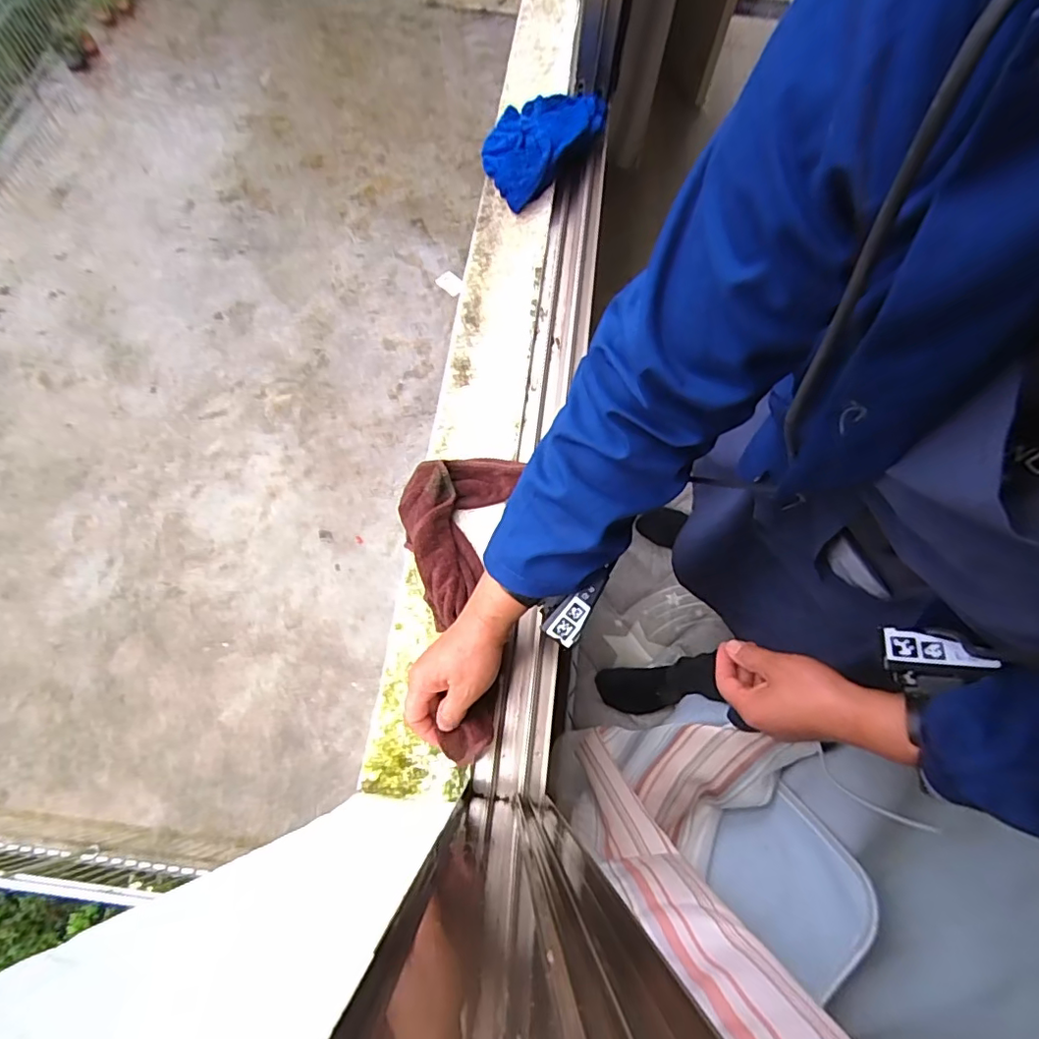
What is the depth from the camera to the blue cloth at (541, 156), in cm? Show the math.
Opposite edges: (499, 194), (599, 95)
Actual span across the line of sight ≈ 19.8 cm
Span in pixels = √((599 - 499)² + (194 - 95)²) = 141 px
Focal length ≈ 550 px
Distance from the camera = focal length × actual span / span in pixels = 550 × 19.8 / 141 = 77.2 cm
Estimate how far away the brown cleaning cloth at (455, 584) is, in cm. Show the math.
Opposite edges: (482, 459), (450, 759)
Actual span across the line of sight ≈ 29.5 cm
Span in pixels = √((482 - 450)² + (759 - 459)²) = 302 px
Distance from the camera = focal length × actual span / span in pixels = 550 × 29.5 / 302 = 53.7 cm
